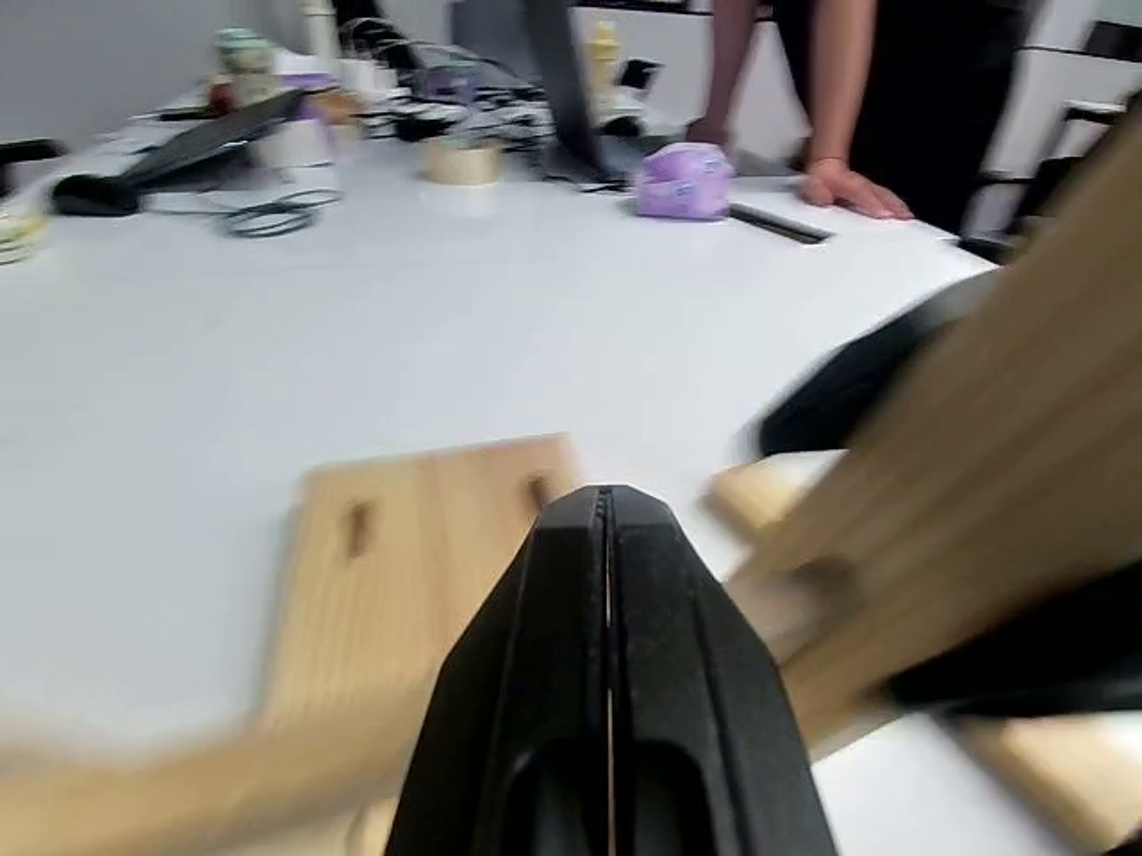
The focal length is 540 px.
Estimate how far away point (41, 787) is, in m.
0.09
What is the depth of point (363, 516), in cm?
25.2
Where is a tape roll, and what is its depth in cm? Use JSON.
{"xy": [477, 159], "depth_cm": 78.9}
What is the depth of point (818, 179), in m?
0.83
